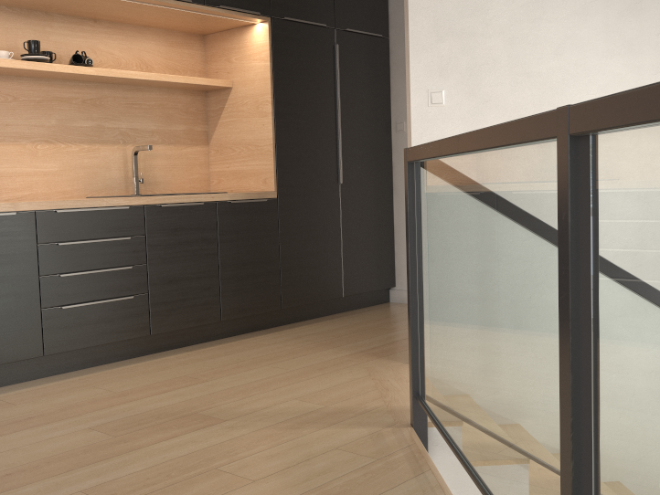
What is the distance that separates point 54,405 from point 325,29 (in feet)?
9.99

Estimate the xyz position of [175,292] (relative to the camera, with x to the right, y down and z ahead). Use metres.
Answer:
(-0.84, 0.25, 4.39)

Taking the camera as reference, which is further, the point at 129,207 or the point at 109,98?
the point at 109,98

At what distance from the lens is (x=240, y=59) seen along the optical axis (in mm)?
5050

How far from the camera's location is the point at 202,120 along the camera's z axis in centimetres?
526

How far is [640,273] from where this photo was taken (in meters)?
1.14

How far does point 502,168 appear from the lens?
1.78m

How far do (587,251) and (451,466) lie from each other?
184 cm

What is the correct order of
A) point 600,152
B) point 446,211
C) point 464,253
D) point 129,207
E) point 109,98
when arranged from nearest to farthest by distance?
point 600,152
point 464,253
point 446,211
point 129,207
point 109,98

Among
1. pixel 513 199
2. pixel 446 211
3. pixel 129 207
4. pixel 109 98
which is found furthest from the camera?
pixel 109 98

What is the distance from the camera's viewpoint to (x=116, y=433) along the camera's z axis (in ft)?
9.67

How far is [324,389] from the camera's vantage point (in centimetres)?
350

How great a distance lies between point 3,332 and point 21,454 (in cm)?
105

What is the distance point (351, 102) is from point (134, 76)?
5.13ft

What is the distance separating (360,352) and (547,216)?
2.80 m

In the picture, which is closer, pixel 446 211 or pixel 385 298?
pixel 446 211

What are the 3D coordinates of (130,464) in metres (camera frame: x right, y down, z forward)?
(-0.65, 0.70, 2.61)

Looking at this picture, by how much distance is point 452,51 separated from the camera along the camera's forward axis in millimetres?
3808

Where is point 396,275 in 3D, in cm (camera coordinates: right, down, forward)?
(48, 20, 593)

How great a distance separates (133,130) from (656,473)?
4.20 m

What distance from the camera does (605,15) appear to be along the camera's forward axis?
385 centimetres

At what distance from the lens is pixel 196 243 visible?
4494 mm

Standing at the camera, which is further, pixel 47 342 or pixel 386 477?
pixel 47 342
